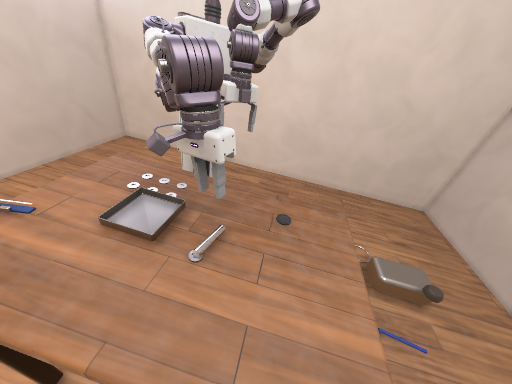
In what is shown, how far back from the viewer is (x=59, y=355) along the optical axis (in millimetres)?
300

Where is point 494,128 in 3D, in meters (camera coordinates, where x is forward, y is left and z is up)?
(1.814, -2.250, 0.599)

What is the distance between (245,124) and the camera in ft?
7.571

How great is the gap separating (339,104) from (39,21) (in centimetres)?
275.0

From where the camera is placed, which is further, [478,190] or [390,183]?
[390,183]

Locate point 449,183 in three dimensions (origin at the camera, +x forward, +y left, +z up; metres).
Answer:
(2.132, -2.146, 0.094)

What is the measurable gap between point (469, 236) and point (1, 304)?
2.829 m

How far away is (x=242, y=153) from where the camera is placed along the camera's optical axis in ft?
8.245

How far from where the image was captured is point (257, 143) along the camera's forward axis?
2.398 metres

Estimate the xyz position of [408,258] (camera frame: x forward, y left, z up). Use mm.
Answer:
(1665, -1321, -576)

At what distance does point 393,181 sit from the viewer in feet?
7.469

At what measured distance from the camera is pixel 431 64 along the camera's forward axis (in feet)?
5.514

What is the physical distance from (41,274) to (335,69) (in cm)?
231.4

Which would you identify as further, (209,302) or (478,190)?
(478,190)

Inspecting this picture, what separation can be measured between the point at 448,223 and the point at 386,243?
86.2 cm

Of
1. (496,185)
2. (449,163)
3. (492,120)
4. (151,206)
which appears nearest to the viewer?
(151,206)

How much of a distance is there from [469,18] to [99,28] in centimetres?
341.4

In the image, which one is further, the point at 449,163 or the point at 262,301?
the point at 449,163

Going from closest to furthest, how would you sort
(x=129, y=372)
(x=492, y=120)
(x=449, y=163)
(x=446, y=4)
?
1. (x=129, y=372)
2. (x=446, y=4)
3. (x=492, y=120)
4. (x=449, y=163)

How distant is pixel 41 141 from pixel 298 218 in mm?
2543

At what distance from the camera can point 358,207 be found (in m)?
2.208

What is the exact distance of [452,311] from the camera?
1.316 m

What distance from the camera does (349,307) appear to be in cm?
44.0
